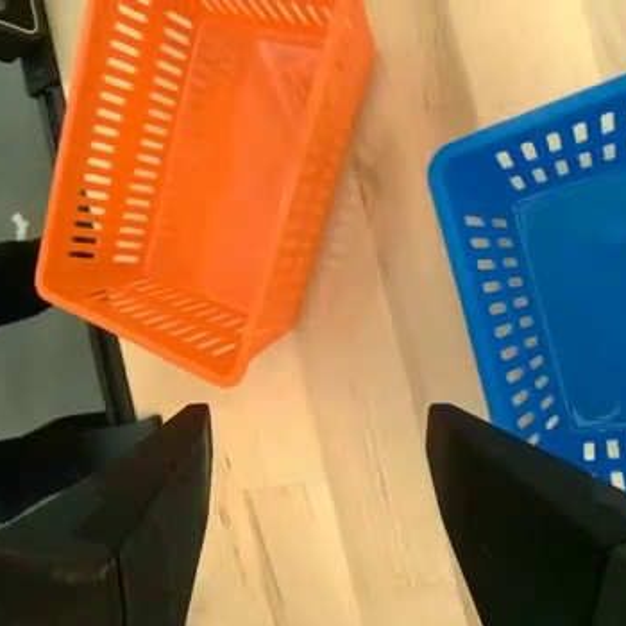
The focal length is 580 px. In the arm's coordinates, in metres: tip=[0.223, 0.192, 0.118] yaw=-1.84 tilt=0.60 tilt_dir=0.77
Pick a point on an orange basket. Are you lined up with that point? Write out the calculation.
Orange basket: at (215, 170)
Going straight down, the gripper lands at: (475, 353)
Error right in the picture ≈ -0.120 m
Error up in the picture ≈ 0.080 m
Picture right, in the arm's axes = (cos(yaw), sin(yaw)) = (cos(-1.84), sin(-1.84)) = (-0.266, -0.964)
Picture up, in the arm's axes = (-sin(yaw), cos(yaw)) = (0.964, -0.266)
Move = error right * picture right + error up * picture up = -0.120 * (-0.266, -0.964) + 0.080 * (0.964, -0.266) = (0.109, 0.094) m
New position = tip + move = (0.223, 0.192) + (0.109, 0.094) = (0.332, 0.286) m
Distance to move = sqrt(0.109^2 + 0.094^2) = 0.144 m
Lined up (within 0.02 m)? 0.144 >= 0.02, so no
